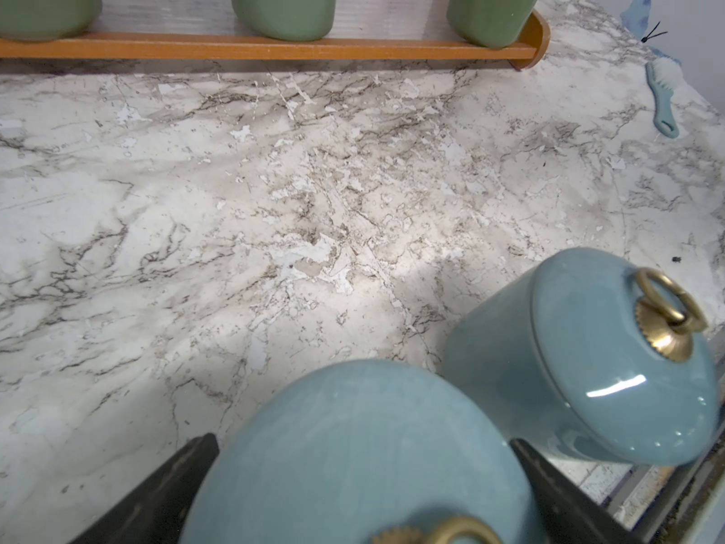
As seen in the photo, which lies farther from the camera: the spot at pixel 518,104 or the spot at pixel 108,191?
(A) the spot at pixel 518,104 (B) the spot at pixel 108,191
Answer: (A) the spot at pixel 518,104
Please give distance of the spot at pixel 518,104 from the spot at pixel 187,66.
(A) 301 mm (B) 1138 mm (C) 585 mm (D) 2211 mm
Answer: (A) 301 mm
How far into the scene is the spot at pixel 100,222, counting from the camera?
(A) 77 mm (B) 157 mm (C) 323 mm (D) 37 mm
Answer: (B) 157 mm
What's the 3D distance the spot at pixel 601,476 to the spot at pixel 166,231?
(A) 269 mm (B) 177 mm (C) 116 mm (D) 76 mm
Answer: (A) 269 mm
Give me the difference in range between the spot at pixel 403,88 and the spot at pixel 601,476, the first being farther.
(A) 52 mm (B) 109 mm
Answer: (B) 109 mm
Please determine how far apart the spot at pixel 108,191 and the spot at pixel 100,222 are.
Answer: 20 mm
